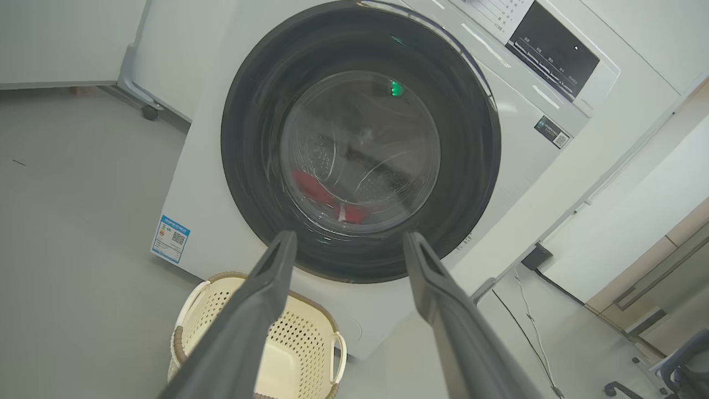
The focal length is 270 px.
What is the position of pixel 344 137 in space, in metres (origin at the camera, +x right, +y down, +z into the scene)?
(-0.018, -0.158, 0.544)

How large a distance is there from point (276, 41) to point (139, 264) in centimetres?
57.3

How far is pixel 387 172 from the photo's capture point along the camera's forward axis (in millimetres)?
555

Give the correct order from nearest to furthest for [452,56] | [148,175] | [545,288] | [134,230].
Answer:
[452,56], [134,230], [148,175], [545,288]

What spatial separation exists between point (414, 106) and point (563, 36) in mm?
247

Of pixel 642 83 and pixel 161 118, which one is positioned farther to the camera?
pixel 161 118

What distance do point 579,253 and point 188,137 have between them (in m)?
3.990

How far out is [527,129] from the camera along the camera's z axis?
455 mm

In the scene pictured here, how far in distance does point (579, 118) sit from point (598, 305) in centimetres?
409.1

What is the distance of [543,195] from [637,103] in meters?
0.443

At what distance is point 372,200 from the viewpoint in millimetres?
581

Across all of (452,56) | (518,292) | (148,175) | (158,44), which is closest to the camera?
(452,56)

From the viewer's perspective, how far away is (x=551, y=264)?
126.87 inches

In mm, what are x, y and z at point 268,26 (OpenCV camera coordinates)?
(-138, -311, 431)

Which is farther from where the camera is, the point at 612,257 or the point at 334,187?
the point at 612,257

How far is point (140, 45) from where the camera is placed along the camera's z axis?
3.353 ft

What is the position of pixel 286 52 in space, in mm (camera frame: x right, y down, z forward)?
(-109, -264, 428)

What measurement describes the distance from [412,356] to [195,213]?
783mm

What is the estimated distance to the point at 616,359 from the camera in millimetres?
2279

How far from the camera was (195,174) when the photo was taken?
1.760 feet

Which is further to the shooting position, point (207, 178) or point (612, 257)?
point (612, 257)

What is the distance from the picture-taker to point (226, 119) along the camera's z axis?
0.465 m

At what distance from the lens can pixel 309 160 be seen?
0.572 m
